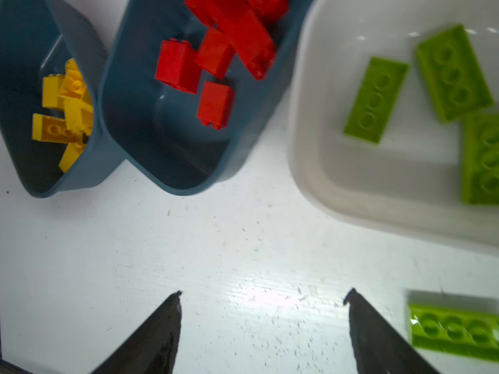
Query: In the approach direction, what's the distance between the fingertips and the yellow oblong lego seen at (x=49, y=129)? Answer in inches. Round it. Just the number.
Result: 9
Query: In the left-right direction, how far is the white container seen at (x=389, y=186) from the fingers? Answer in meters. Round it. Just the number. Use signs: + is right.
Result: 0.11
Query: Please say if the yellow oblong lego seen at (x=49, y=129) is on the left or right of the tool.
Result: left
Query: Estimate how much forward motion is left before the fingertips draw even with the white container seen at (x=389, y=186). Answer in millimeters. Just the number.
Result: 102
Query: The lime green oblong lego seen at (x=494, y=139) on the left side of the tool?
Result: No.
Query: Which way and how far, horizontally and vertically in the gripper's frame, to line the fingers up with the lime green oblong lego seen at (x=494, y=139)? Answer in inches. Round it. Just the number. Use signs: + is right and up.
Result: [7, 2]
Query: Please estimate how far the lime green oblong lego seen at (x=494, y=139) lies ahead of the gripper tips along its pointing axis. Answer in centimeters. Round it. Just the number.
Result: 9
